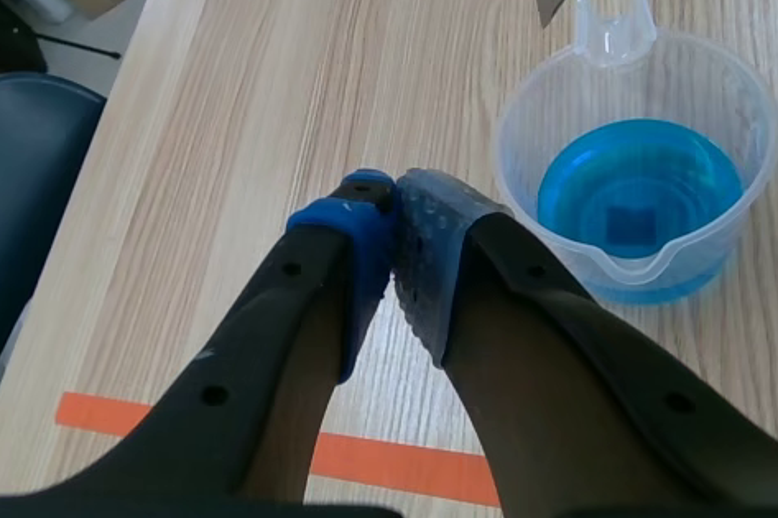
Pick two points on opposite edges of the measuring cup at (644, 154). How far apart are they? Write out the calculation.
Physical size ≈ 9.0 cm
Opposite edges: (527, 80), (744, 217)
Size in the image = √((744 − 527)² + (217 − 80)²) = 257 px
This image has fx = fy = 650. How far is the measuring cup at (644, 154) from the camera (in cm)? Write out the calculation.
Depth = focal length × physical size / size in the image = 650 × 9.0 / 257 = 22.8 cm
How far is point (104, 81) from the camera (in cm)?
192.9
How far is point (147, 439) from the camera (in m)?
0.064
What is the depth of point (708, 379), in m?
0.255
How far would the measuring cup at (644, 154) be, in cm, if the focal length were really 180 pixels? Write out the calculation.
Depth = focal length × physical size / size in the image = 180 × 9.0 / 257 = 6.3 cm
